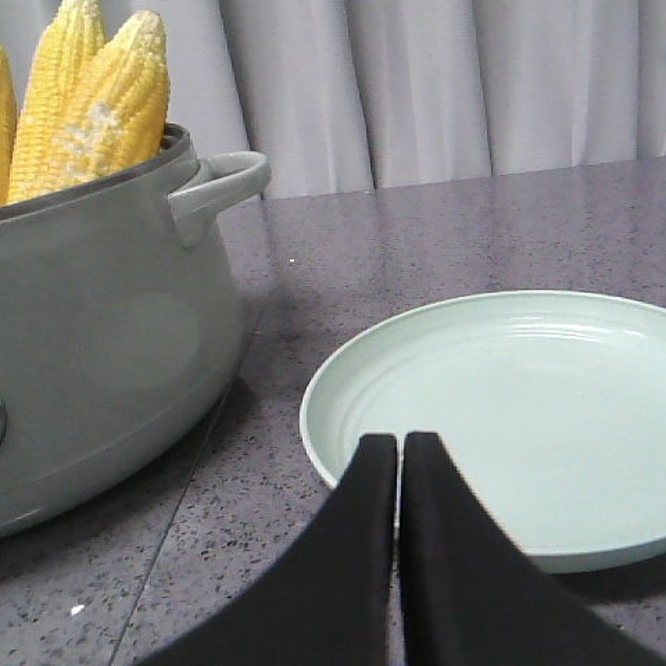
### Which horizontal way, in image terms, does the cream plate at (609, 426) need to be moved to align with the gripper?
Left.

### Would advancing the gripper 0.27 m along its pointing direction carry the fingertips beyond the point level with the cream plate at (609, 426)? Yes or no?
Yes.

